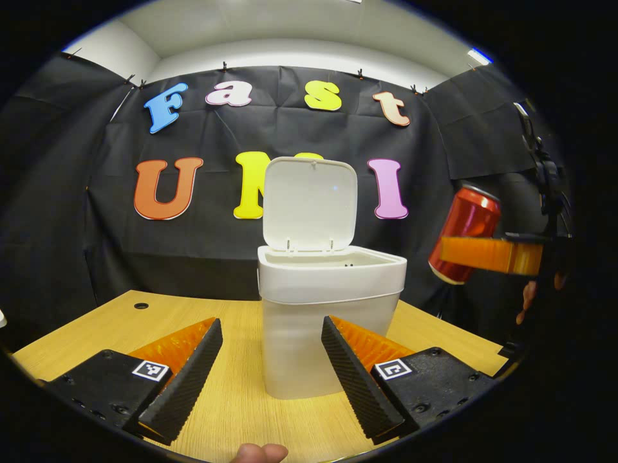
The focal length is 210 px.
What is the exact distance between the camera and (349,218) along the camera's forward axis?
395mm

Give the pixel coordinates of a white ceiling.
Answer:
(284,26)

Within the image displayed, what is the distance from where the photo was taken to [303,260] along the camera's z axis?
14.78 inches

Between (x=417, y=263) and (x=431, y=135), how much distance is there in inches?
27.89

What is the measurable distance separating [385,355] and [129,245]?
877 millimetres

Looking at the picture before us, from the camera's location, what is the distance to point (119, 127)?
1.669 ft

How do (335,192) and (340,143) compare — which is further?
(340,143)

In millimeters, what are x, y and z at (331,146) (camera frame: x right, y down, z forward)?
(104, -388, 770)

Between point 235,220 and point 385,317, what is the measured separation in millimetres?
604

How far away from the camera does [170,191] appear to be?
627 millimetres

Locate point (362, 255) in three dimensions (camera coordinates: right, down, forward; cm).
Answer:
(9.5, 4.7, 35.4)

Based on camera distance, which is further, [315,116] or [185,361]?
[315,116]

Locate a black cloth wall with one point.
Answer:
[58, 212]

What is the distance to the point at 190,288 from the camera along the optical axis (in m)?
0.653

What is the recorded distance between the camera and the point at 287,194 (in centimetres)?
35.8

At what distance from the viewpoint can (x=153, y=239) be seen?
0.603 meters

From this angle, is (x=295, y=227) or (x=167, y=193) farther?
(x=167, y=193)

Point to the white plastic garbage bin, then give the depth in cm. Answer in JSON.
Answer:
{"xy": [299, 334], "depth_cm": 21.3}

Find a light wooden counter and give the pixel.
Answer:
(226,411)

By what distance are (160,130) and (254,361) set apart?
990 millimetres

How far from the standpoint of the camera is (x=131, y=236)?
1.876 ft
